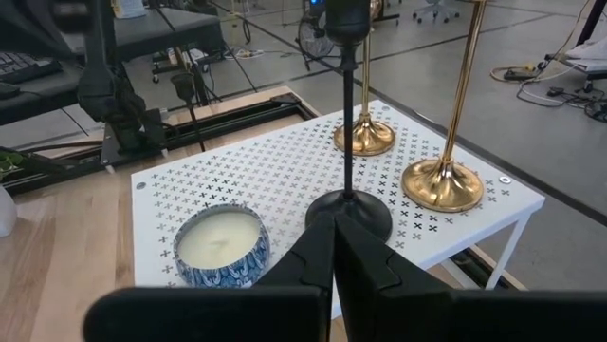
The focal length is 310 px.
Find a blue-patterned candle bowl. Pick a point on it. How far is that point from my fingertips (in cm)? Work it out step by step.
Where the fingertips would meet: at (333, 225), depth ≈ 10.9 cm
Blue-patterned candle bowl: at (234, 275), depth ≈ 18.3 cm
Forward = object depth - fingertip depth = 18.3 - 10.9 = 7.4 cm
Right of the fingertips ≈ -5.1 cm
Down from the fingertips ≈ 4.3 cm
Total distance = √(forward² + right² + down²) = √(7.4² + (-5.1)² + 4.3²) = 10.0 cm
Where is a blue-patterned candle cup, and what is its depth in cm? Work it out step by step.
Pixel: (210, 248)
Edge pixels: (174, 246), (268, 246)
Size in pixels = 268 - 174 = 94 px
Physical size ≈ 6.0 cm
Depth = focal length · physical size / size in pixels = 310 · 6.0 / 94 = 19.8 cm
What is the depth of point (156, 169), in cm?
32.8
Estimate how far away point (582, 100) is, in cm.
225.8
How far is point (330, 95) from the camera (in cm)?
267.8
